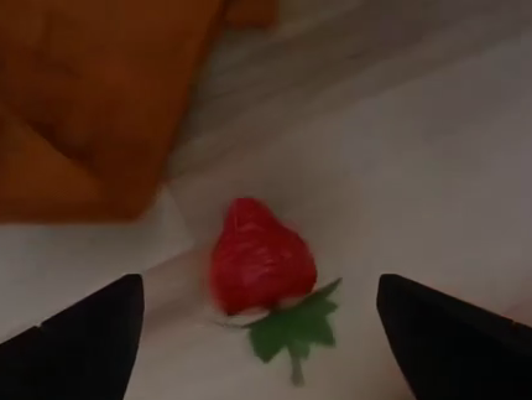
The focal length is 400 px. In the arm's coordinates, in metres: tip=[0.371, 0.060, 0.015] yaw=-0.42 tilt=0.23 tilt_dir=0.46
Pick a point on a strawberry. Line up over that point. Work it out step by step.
Strawberry: pixel (259, 259)
Spot straight below the gripper: (264, 295)
Gap right in the picture ~ -0.001 m
Gap up in the picture ~ 0.010 m
Picture right, in the arm's axes = (cos(yaw), sin(yaw)) = (cos(-0.42), sin(-0.42)) = (0.913, -0.408)
Picture up, in the arm's axes = (-sin(yaw), cos(yaw)) = (0.408, 0.913)
Move = gap right * picture right + gap up * picture up = -0.001 * (0.913, -0.408) + 0.010 * (0.408, 0.913) = (0.003, 0.010) m
New position = tip + move = (0.371, 0.060) + (0.003, 0.010) = (0.374, 0.070) m
Distance to move = sqrt(0.003**2 + 0.010**2) = 0.010 m
Lined up to begin with (within 0.02 m)? 0.010 < 0.02, so yes
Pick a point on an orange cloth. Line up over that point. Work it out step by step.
Orange cloth: pixel (14, 105)
Spot straight below the gripper: (264, 295)
Gap right in the picture ~ -0.065 m
Gap up in the picture ~ 0.051 m
Picture right, in the arm's axes = (cos(yaw), sin(yaw)) = (cos(-0.42), sin(-0.42)) = (0.913, -0.408)
Picture up, in the arm's axes = (-sin(yaw), cos(yaw)) = (0.408, 0.913)
Move = gap right * picture right + gap up * picture up = -0.065 * (0.913, -0.408) + 0.051 * (0.408, 0.913) = (-0.039, 0.073) m
New position = tip + move = (0.371, 0.060) + (-0.039, 0.073) = (0.332, 0.133) m
Distance to move = sqrt((-0.039)**2 + 0.073**2) = 0.083 m
Lined up to begin with (within 0.02 m)? 0.083 >= 0.02, so no
